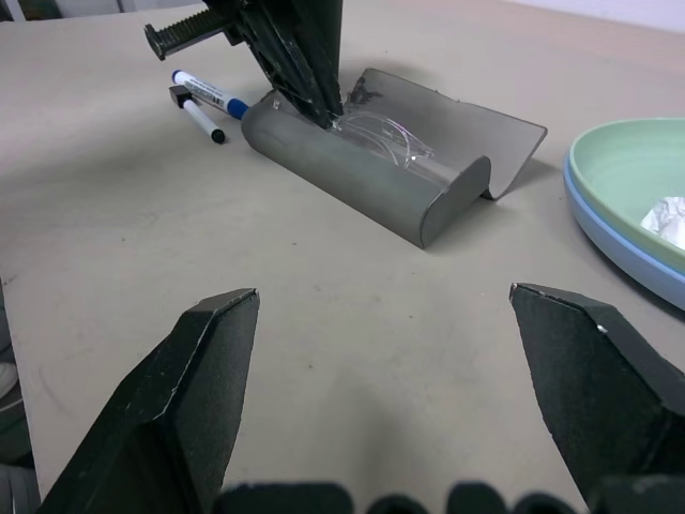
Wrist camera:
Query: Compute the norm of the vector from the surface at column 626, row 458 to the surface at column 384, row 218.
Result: 148 mm
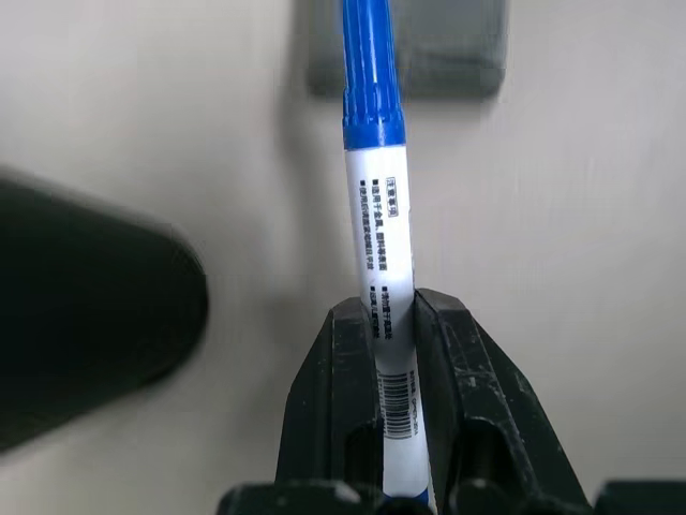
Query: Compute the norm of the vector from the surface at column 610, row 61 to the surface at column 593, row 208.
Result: 44 mm
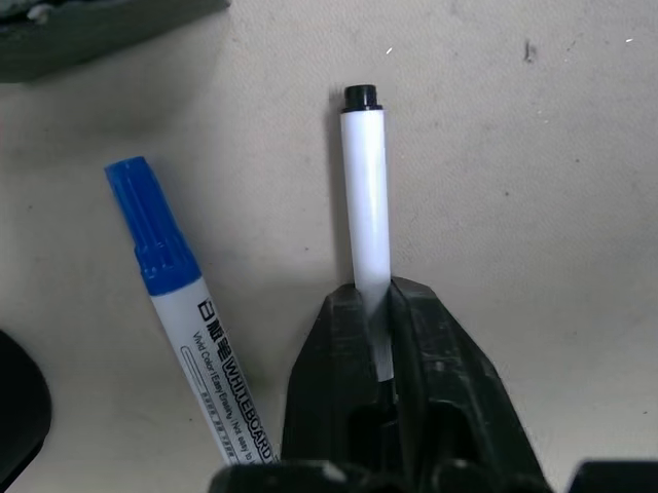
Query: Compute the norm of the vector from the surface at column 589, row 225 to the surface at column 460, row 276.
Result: 34 mm
